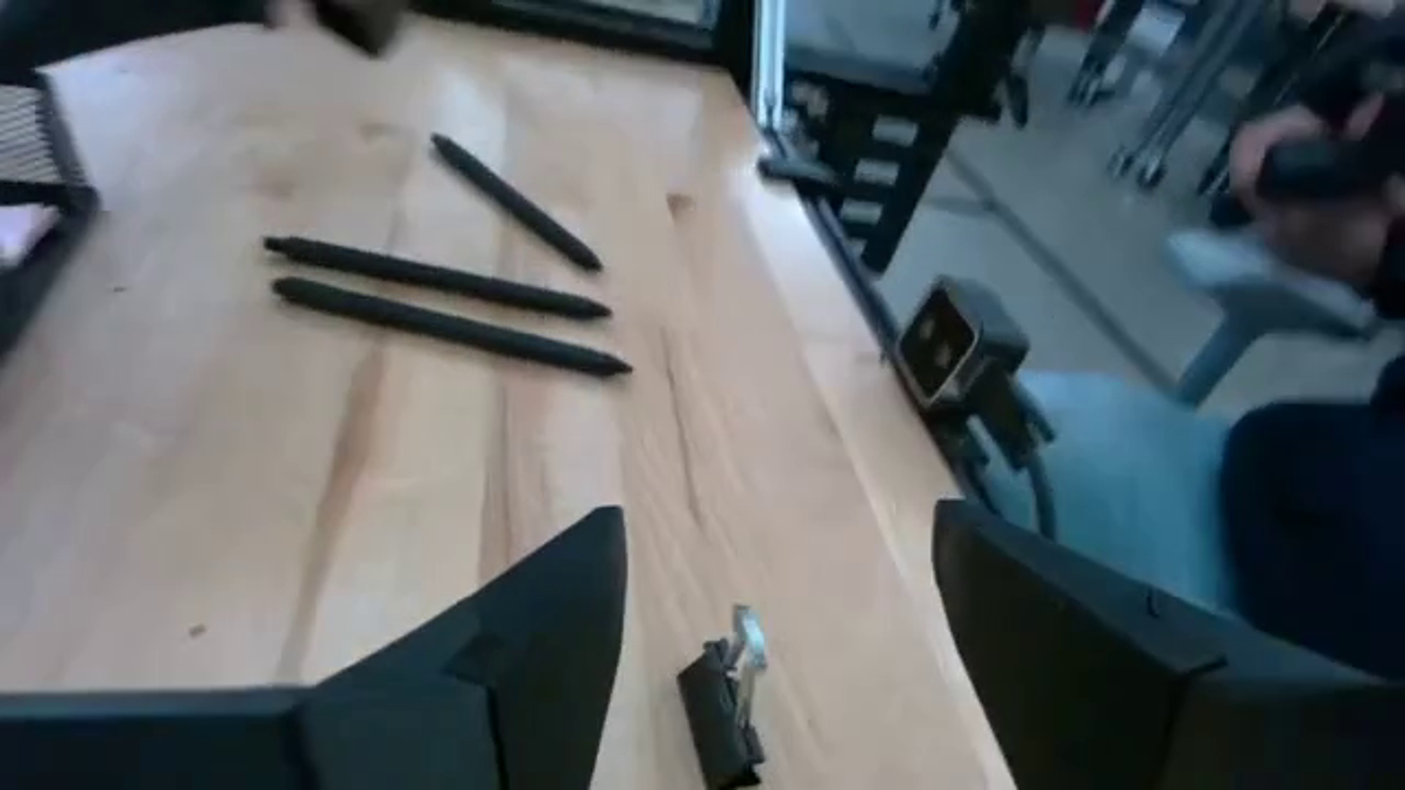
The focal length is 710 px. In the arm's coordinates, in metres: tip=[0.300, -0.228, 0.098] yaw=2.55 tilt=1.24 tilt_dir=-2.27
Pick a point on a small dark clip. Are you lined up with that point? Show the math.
Small dark clip: at (721, 701)
Where the gripper would land if lowered vertically: (634, 787)
Offset right in the image ≈ 0.018 m
Offset up in the image ≈ 0.017 m
Image right, in the arm's axes = (cos(yaw), sin(yaw)) = (cos(2.55), sin(2.55)) = (-0.830, 0.558)
Image up, in the arm's axes = (-sin(yaw), cos(yaw)) = (-0.558, -0.830)
Move = offset right × image right + offset up × image up = 0.018 × (-0.830, 0.558) + 0.017 × (-0.558, -0.830) = (-0.024, -0.004) m
Target = tip + move = (0.300, -0.228) + (-0.024, -0.004) = (0.276, -0.232) m
Length of the move = √((-0.024)² + (-0.004)²) = 0.024 m
Lined up (within 0.02 m)? 0.024 ≥ 0.02, so no
